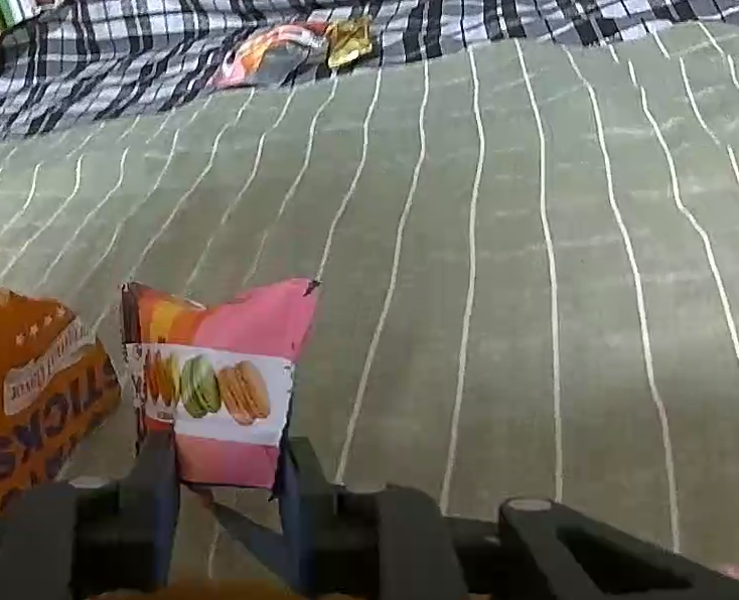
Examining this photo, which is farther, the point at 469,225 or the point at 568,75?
the point at 568,75

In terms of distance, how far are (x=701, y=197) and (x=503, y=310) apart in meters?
0.11

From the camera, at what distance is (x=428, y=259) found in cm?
29.1

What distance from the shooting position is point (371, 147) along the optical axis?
1.237ft

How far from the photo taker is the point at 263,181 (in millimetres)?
374

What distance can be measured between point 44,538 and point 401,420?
15.3 centimetres

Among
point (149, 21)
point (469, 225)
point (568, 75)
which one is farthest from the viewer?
point (149, 21)

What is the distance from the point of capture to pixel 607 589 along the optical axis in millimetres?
79

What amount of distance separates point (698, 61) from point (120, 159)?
341 mm

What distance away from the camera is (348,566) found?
0.09m

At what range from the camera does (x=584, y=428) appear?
0.20m

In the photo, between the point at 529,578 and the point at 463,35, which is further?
the point at 463,35

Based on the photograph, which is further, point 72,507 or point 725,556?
point 725,556

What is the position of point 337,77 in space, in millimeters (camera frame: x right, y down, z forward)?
(-18, -143, 471)

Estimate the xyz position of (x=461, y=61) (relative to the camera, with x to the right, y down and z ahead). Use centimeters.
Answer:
(5.9, -14.3, 44.1)

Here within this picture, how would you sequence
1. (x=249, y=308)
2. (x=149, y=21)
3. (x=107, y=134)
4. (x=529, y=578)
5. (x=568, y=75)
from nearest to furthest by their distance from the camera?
1. (x=529, y=578)
2. (x=249, y=308)
3. (x=568, y=75)
4. (x=107, y=134)
5. (x=149, y=21)

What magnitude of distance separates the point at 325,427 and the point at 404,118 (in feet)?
0.72

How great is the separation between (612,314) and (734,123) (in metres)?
0.15

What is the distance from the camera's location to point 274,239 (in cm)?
32.3

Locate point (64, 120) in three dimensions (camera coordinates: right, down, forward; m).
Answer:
(-0.238, -0.143, 0.548)

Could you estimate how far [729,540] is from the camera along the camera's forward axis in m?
0.16

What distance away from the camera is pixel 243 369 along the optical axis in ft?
0.45

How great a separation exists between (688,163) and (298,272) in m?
0.18
